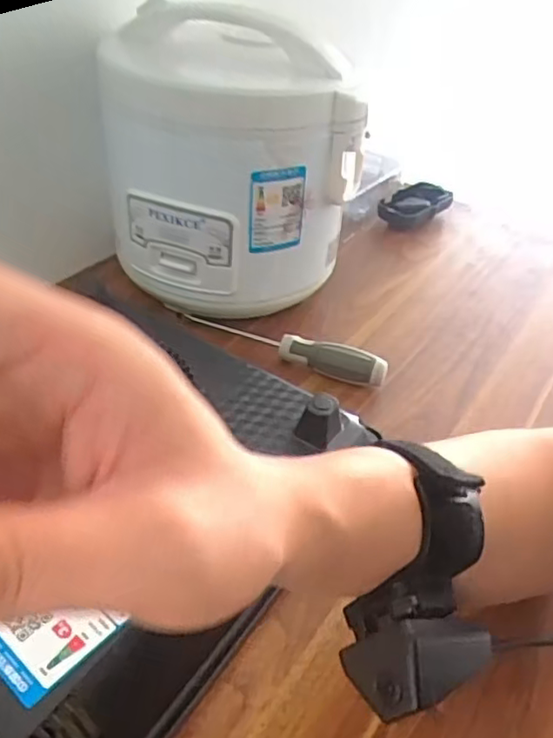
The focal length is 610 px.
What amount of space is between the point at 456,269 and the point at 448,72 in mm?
222

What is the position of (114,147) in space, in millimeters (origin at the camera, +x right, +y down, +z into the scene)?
(-139, -189, 526)

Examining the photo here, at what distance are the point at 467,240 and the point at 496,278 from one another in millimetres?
89

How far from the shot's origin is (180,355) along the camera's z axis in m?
0.431

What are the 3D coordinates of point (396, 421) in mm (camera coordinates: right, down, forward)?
(93, 41, 472)

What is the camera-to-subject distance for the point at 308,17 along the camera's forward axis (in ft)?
1.524

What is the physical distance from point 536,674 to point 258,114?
38.9 cm

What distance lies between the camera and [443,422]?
1.562 ft

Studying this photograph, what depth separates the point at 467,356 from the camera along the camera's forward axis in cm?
54.1

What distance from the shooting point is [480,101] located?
56.3cm

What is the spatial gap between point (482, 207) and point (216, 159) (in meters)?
0.453

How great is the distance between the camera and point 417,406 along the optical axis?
0.487 metres

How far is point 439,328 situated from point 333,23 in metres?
0.269

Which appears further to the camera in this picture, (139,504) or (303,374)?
(303,374)

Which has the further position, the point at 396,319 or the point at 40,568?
the point at 396,319

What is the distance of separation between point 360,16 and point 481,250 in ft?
1.188

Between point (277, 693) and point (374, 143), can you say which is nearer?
point (277, 693)

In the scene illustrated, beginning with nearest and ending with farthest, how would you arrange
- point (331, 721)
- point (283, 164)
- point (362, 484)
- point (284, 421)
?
point (362, 484) < point (331, 721) < point (284, 421) < point (283, 164)

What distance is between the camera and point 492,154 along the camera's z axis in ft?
2.242

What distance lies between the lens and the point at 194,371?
16.85 inches

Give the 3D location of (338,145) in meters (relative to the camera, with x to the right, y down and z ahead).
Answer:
(0.049, -0.175, 0.481)

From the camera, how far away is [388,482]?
22.5 cm

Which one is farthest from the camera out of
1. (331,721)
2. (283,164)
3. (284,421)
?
(283,164)
